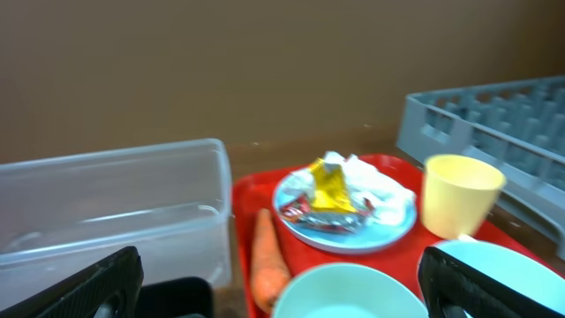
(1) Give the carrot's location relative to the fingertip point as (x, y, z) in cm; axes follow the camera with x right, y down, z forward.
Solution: [-1.1, 6.8, 17.1]
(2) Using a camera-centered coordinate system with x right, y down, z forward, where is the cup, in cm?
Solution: [17.8, 2.6, 30.1]
